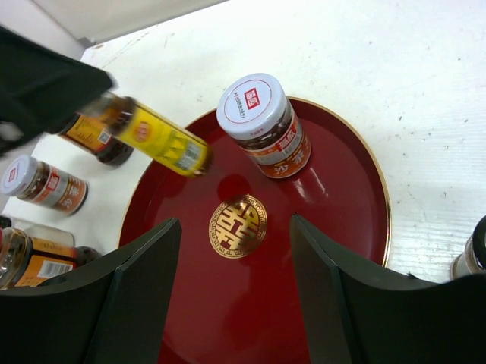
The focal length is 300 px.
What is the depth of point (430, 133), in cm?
27.1
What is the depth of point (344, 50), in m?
0.354
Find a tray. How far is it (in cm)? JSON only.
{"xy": [233, 314], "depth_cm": 28.6}
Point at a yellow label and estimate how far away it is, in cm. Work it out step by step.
Pixel: (178, 149)
Opposite edges: (130, 122), (203, 164)
Apparent size = sqrt((203 - 130)^2 + (164 - 122)^2) = 84 px
Actual size ≈ 7.6 cm
Distance from the camera = focal length * actual size / apparent size = 300 * 7.6 / 84 = 27.1 cm
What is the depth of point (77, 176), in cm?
50.7
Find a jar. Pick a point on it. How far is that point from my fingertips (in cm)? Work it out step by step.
Where the fingertips would meet: pixel (234, 223), depth ≈ 14.9 cm
Jar: pixel (255, 114), depth ≈ 24.3 cm
Ahead = object depth - fingertip depth = 24.3 - 14.9 = 9.4 cm
Right of the fingertips ≈ 1.4 cm
Down from the fingertips ≈ -7.7 cm
Distance = sqrt(ahead^2 + right^2 + down^2) = sqrt(9.4^2 + 1.4^2 + (-7.7)^2) = 12.2 cm
